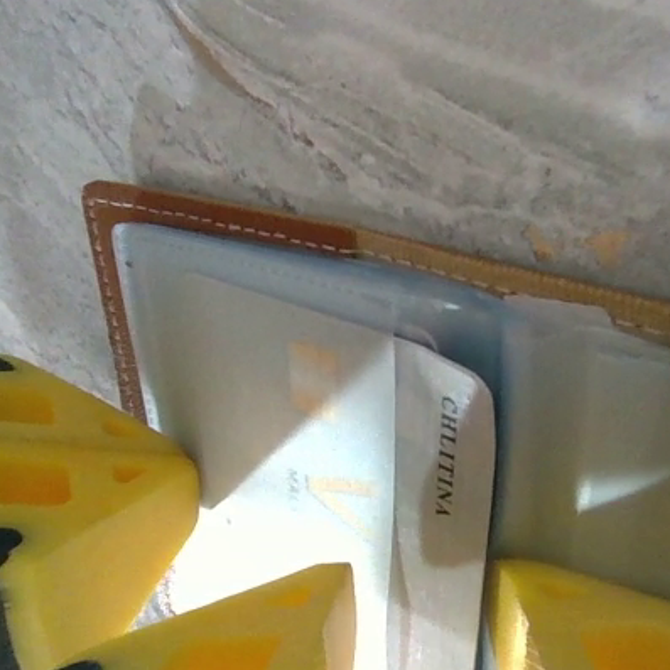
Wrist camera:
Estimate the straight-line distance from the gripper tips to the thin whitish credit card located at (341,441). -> Roughly 1.0 in.
